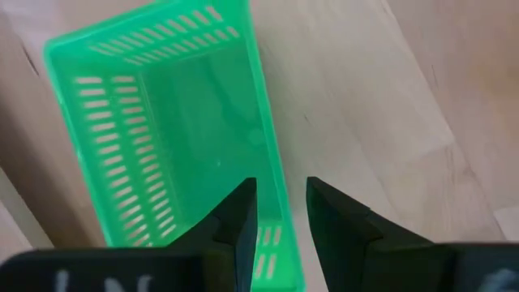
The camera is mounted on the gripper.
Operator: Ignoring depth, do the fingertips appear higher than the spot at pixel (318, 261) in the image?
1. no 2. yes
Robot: 2.
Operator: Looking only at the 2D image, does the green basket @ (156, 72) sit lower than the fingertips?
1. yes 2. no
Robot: 2.
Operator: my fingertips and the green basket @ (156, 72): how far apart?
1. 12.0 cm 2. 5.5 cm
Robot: 1.
